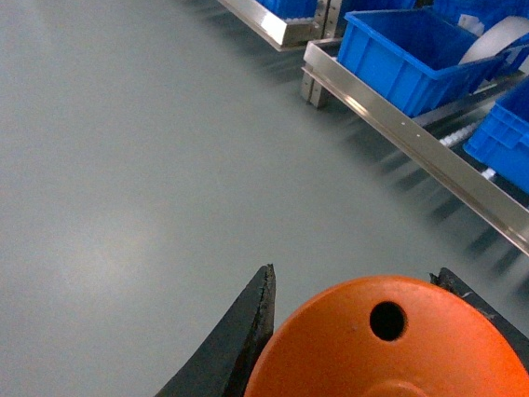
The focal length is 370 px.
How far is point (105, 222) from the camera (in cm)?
113.1
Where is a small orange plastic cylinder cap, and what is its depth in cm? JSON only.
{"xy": [384, 335], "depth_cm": 6.5}
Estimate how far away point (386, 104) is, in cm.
112.9
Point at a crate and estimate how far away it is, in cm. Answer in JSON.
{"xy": [404, 52], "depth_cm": 103.1}
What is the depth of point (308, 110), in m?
1.644
